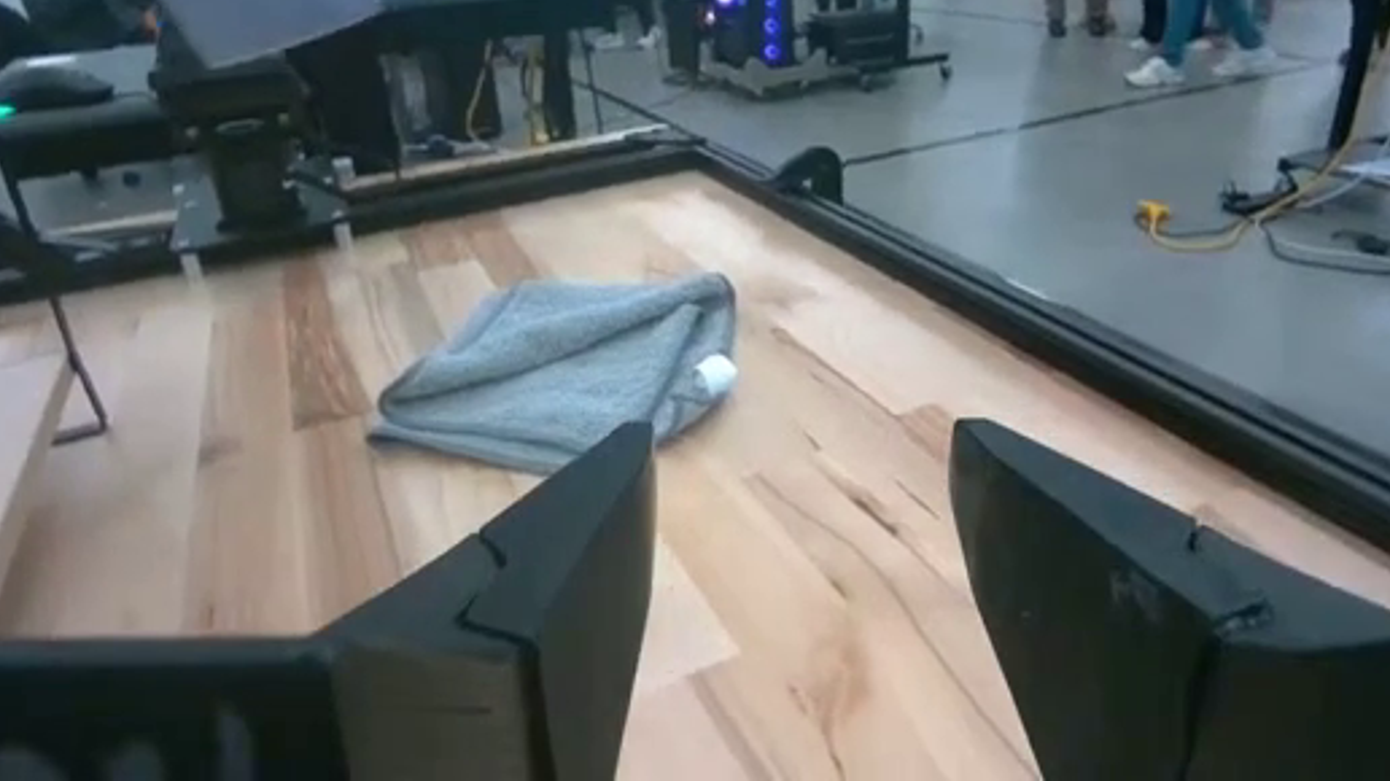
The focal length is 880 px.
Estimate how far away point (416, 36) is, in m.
1.059
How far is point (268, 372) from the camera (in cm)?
49.9
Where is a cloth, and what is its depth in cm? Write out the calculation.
Pixel: (569, 362)
Edges: (389, 385), (693, 370)
Apparent span = sqrt((693 - 389)^2 + (385 - 370)^2) = 304 px
Physical span: about 15.1 cm
Depth = focal length * physical span / apparent span = 880 * 15.1 / 304 = 43.7 cm
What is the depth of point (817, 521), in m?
0.355
